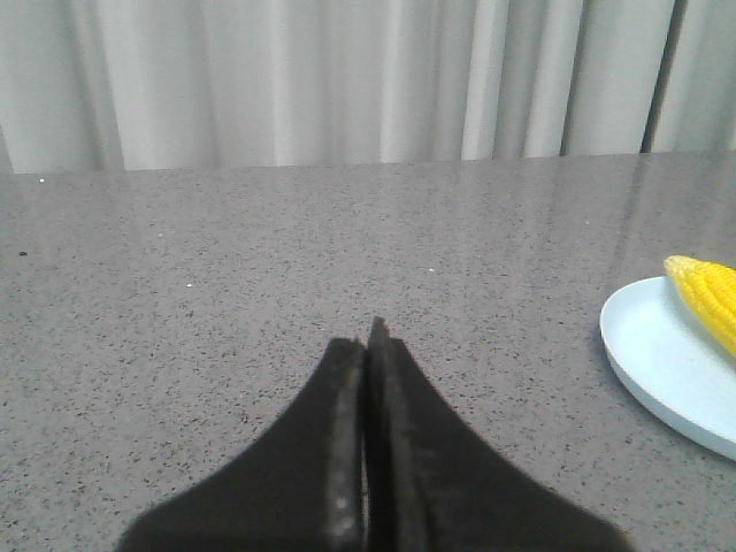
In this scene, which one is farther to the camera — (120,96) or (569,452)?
(120,96)

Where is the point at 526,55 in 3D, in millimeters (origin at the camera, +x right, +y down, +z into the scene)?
(194, -240, 700)

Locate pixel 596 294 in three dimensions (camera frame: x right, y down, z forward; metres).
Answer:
(0.179, 0.035, 0.446)

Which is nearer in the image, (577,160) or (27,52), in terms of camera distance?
(27,52)

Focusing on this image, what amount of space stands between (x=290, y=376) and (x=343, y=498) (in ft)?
0.987

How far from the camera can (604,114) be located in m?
0.748

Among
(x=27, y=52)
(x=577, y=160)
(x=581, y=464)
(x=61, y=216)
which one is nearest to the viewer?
(x=581, y=464)

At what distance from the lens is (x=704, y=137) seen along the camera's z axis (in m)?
0.782

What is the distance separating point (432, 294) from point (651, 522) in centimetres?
21.4

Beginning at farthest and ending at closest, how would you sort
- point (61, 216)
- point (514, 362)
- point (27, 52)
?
1. point (27, 52)
2. point (61, 216)
3. point (514, 362)

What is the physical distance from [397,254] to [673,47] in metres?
0.491

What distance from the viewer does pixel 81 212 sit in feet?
1.893

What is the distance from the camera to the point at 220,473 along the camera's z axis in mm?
69

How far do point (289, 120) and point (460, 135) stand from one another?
8.69 inches

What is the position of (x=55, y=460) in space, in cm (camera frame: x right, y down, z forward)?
(-16.4, 11.0, 29.8)

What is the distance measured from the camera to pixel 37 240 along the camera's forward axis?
52.0 cm

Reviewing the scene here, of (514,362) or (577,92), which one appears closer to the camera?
(514,362)

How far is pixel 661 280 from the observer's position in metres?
0.424

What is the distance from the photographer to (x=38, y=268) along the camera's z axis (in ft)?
1.559

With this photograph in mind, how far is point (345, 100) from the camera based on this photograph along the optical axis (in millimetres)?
693

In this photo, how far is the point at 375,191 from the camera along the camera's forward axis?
2.086 ft

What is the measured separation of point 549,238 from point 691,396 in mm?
218

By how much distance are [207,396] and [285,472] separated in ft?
0.956
